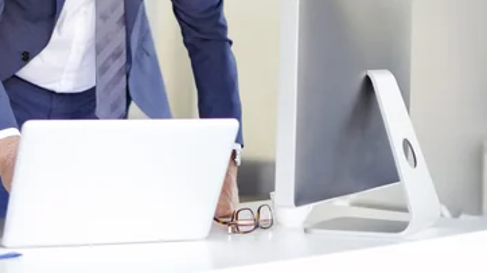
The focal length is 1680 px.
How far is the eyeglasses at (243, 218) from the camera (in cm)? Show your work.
Opposite edges: (215, 221), (272, 208)
Real size ~ 10.3 cm
Size in pixels = sqrt((272 - 215)**2 + (221 - 208)**2) = 58 px
Depth = focal length * real size / size in pixels = 1680 * 10.3 / 58 = 298.3 cm
